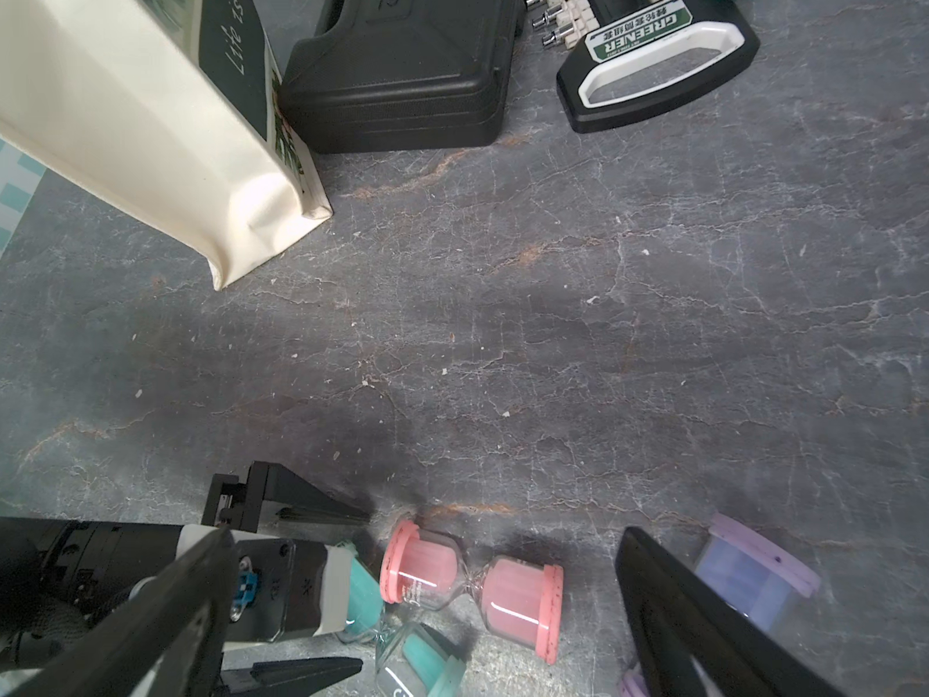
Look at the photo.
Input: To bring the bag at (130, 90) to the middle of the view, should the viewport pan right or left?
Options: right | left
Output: left
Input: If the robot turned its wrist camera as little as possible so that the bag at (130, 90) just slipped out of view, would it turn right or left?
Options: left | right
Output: right
